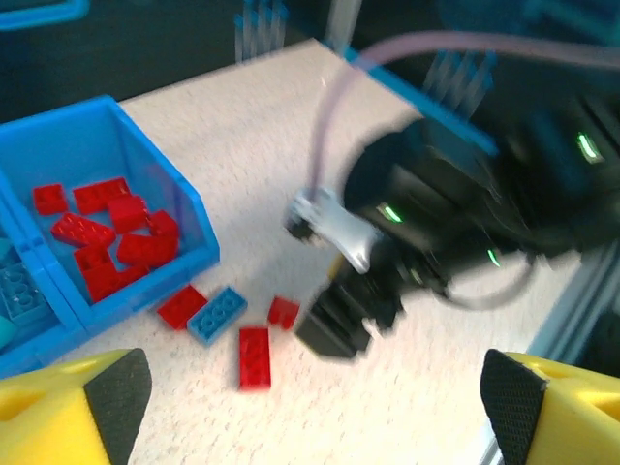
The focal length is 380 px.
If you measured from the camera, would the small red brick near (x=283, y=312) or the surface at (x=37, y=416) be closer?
The surface at (x=37, y=416) sits closer.
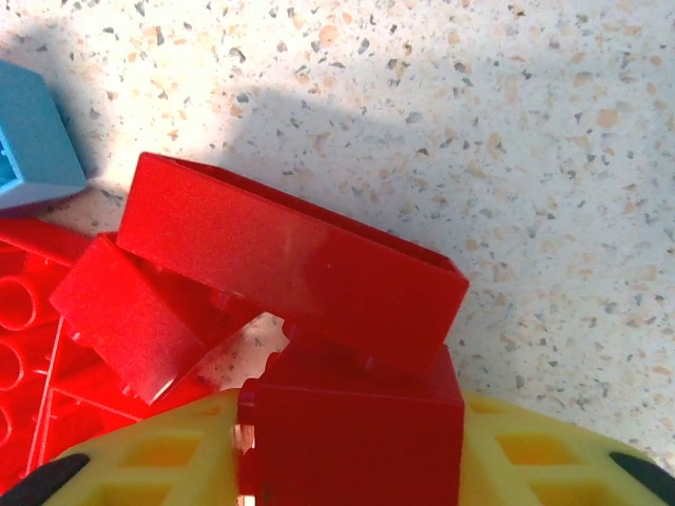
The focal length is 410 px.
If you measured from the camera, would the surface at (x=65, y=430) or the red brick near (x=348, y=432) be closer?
The red brick near (x=348, y=432) sits closer.
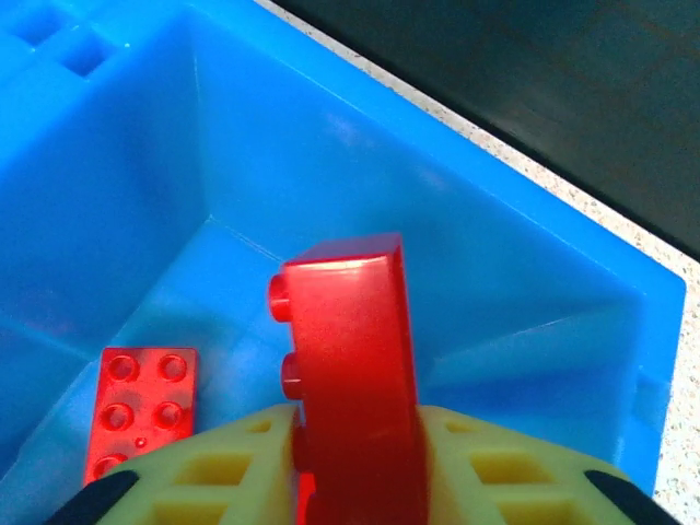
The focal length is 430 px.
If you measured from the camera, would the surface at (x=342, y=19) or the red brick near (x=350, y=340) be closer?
The red brick near (x=350, y=340) sits closer.
